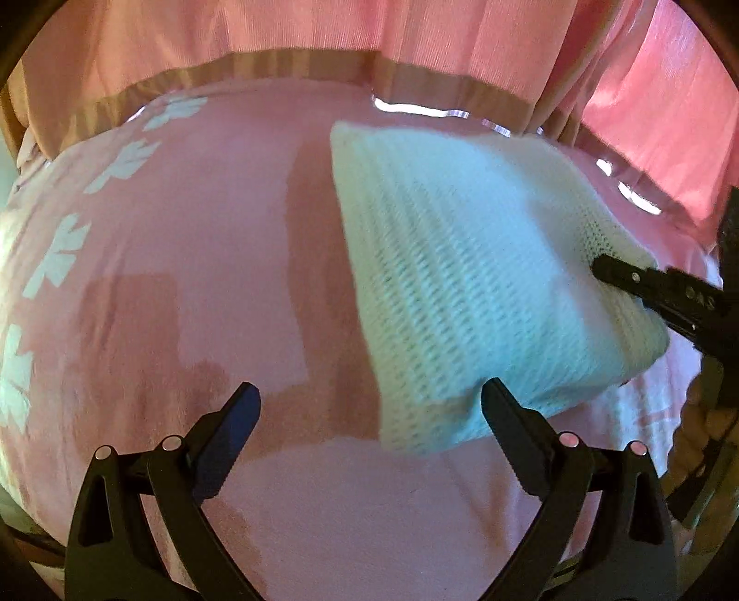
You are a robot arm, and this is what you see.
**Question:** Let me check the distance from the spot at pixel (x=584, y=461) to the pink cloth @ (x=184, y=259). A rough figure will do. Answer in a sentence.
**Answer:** The spot at pixel (x=584, y=461) and the pink cloth @ (x=184, y=259) sit about 0.24 m from each other.

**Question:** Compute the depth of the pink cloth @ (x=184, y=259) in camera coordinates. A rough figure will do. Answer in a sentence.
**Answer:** From where the picture was taken, the pink cloth @ (x=184, y=259) is about 0.18 m away.

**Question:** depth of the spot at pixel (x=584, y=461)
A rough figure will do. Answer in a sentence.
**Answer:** The distance between the lens and the spot at pixel (x=584, y=461) is 0.05 m.

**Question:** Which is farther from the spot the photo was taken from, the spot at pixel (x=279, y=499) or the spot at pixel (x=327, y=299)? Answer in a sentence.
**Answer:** Of the spot at pixel (x=279, y=499) and the spot at pixel (x=327, y=299), the more remote from the camera is the spot at pixel (x=327, y=299).

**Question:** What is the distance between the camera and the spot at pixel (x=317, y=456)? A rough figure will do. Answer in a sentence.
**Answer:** Measured from the camera, the spot at pixel (x=317, y=456) is 0.13 m away.

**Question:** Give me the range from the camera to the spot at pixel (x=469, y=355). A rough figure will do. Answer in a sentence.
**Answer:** Along the camera's viewing axis, the spot at pixel (x=469, y=355) is 0.11 m out.

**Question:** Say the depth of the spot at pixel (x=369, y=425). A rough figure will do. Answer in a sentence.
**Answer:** The spot at pixel (x=369, y=425) appears at a camera distance of 0.14 m.

